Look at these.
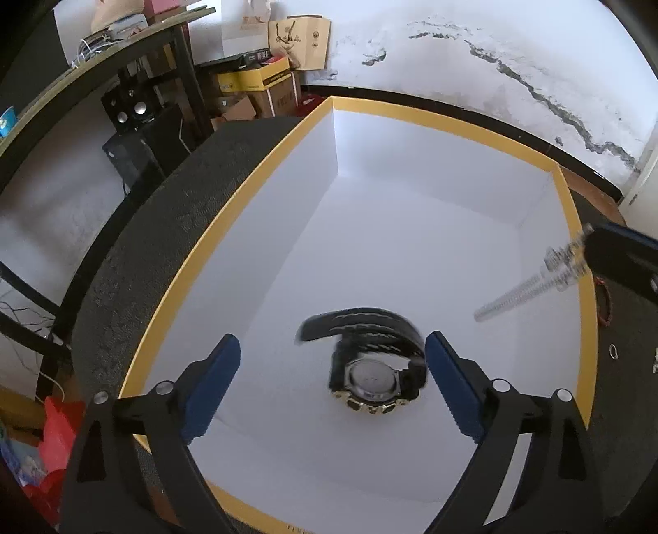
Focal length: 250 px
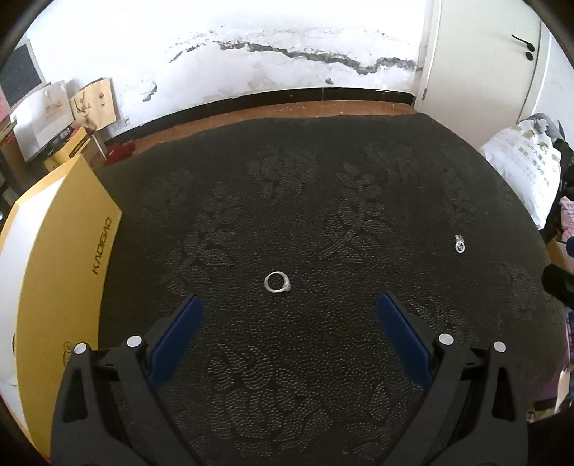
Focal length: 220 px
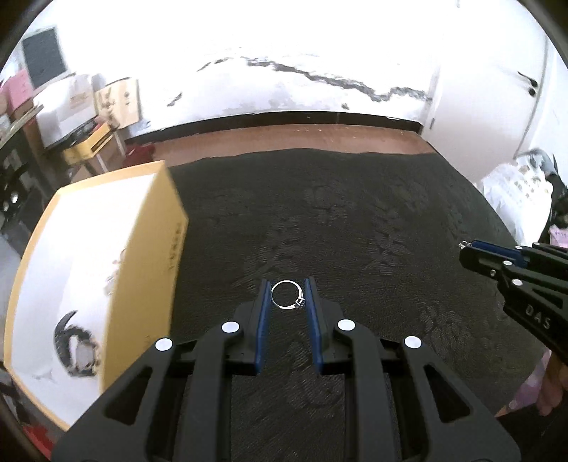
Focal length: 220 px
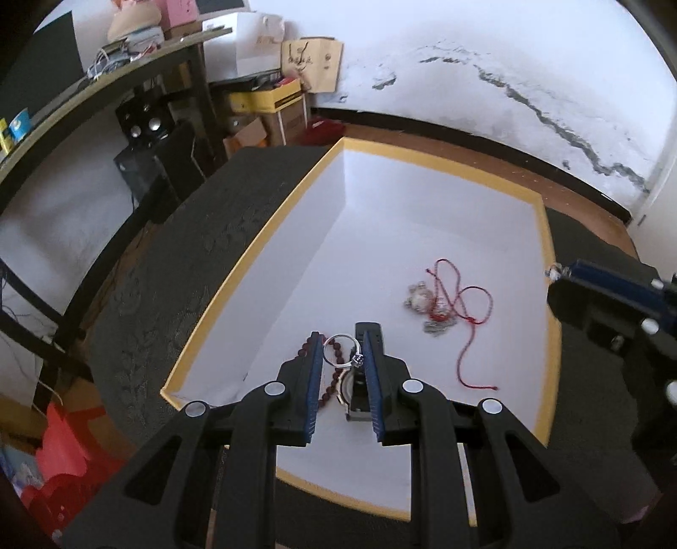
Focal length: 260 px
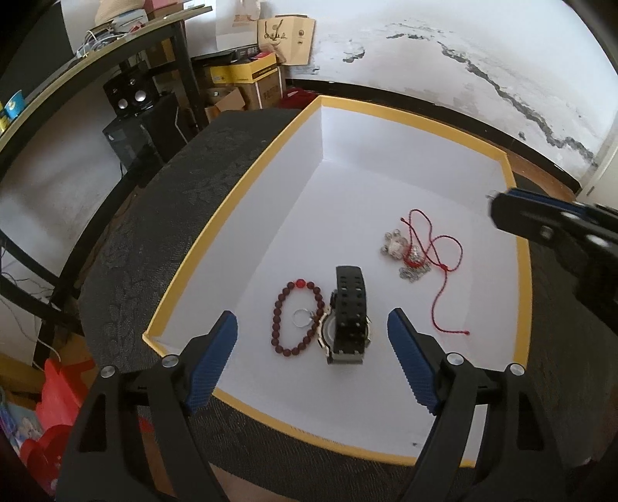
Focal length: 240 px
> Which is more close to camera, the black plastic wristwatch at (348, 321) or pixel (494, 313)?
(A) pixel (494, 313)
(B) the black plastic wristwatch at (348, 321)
B
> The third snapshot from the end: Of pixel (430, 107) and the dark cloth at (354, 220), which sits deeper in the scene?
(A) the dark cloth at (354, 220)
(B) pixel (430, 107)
B
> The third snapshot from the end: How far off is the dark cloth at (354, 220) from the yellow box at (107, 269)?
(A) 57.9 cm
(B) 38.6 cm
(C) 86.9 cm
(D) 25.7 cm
B
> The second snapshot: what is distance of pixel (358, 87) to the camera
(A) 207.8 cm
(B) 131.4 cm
B
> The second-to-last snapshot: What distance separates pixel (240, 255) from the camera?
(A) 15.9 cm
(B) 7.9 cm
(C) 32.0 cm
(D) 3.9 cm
C
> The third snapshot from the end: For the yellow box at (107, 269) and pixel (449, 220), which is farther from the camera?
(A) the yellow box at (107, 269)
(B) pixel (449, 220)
B
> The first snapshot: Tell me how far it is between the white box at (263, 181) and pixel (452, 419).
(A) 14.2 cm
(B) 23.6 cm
B
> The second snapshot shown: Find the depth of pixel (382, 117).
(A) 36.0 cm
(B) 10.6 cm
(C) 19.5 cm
A
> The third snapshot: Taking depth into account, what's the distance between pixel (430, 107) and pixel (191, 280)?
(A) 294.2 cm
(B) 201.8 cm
B
